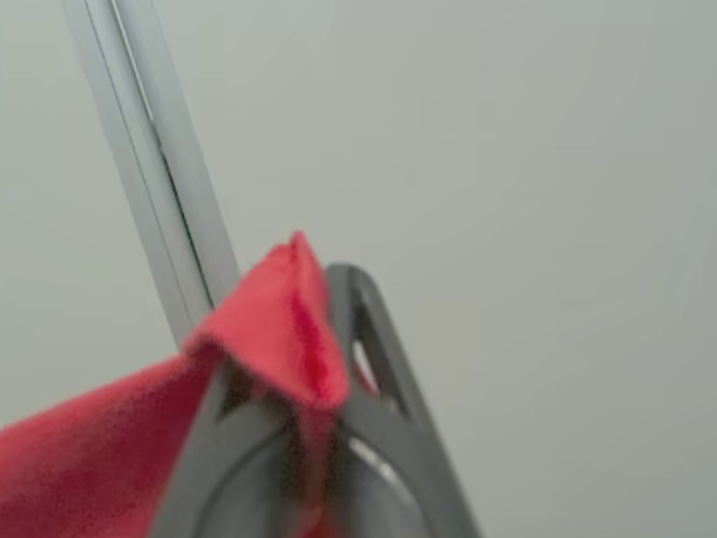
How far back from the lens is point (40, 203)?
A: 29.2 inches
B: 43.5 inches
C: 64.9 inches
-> A
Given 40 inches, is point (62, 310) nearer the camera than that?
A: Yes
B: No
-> A
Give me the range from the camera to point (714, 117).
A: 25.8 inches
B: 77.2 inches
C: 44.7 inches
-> A
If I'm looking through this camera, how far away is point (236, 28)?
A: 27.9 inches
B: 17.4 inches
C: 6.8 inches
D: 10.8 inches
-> A
